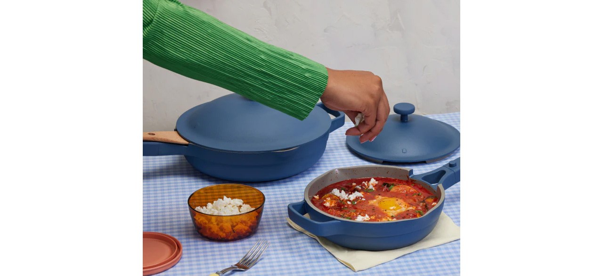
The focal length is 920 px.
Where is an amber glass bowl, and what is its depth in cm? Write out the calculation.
Pixel: (226, 221)
Edge pixels: (191, 214), (263, 209)
Span in the image = √((263 − 191)² + (214 − 209)²) = 72 px
True span ≈ 11.2 cm
Depth = focal length × true span ÷ span in the image = 920 × 11.2 ÷ 72 = 143.1 cm
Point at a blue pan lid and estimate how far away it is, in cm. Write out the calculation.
Pixel: (248, 126)
Edge pixels: (176, 122), (328, 129)
Span in the image = √((328 − 176)² + (129 − 122)²) = 152 px
True span ≈ 27.2 cm
Depth = focal length × true span ÷ span in the image = 920 × 27.2 ÷ 152 = 164.6 cm
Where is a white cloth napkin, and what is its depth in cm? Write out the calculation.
Pixel: (386, 256)
Edge pixels: (295, 230), (460, 237)
Span in the image = √((460 − 295)² + (237 − 230)²) = 165 px
True span ≈ 24.9 cm
Depth = focal length × true span ÷ span in the image = 920 × 24.9 ÷ 165 = 138.8 cm
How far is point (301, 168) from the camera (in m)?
1.664
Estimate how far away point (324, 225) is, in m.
1.362
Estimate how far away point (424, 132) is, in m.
1.767
